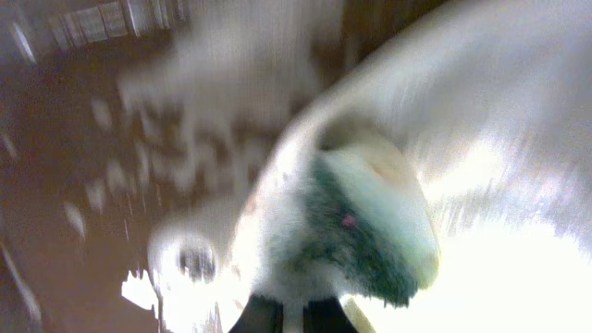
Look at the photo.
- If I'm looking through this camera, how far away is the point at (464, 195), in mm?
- 85mm
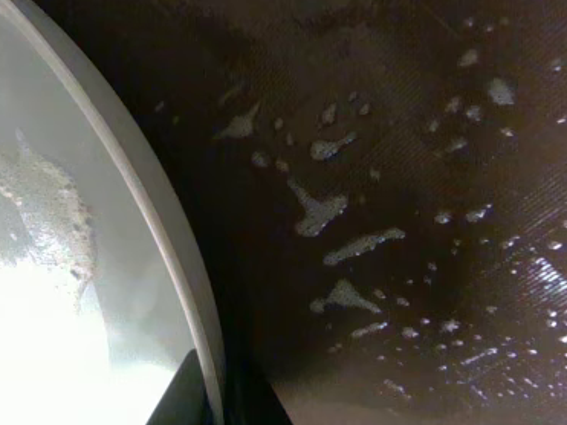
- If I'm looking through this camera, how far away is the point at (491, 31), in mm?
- 68mm
